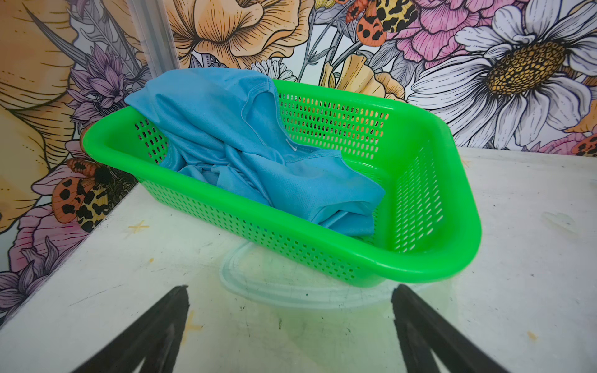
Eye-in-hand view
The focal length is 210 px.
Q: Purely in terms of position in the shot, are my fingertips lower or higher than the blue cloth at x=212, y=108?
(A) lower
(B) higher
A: A
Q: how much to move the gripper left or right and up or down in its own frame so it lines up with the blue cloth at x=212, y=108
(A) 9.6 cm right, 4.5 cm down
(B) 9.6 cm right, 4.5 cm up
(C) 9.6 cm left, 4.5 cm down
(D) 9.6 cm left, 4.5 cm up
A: D
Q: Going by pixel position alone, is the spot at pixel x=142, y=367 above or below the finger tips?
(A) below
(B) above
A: A
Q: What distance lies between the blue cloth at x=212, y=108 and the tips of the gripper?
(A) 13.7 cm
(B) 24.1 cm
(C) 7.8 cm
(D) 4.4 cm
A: B
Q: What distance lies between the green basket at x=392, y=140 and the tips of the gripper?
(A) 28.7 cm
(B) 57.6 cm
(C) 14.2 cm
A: A
